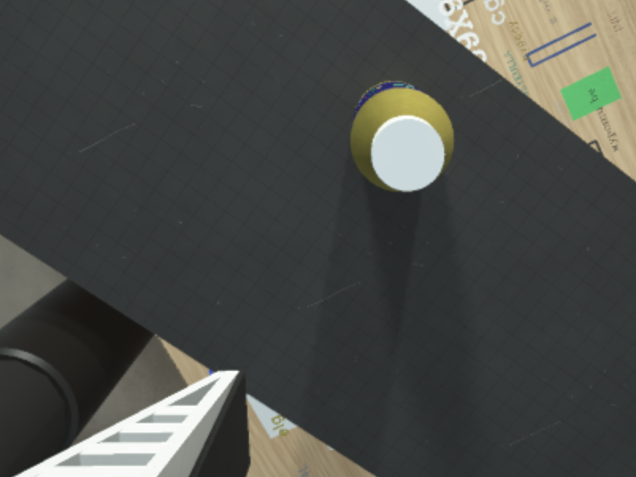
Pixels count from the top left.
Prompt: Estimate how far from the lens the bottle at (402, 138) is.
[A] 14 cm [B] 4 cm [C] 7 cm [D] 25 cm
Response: D

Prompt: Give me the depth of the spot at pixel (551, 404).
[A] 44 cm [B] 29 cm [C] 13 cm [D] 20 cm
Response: A

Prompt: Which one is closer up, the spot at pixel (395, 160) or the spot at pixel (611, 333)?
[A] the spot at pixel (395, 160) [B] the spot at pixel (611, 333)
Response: A

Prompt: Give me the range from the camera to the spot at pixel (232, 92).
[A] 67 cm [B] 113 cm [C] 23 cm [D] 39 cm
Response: D

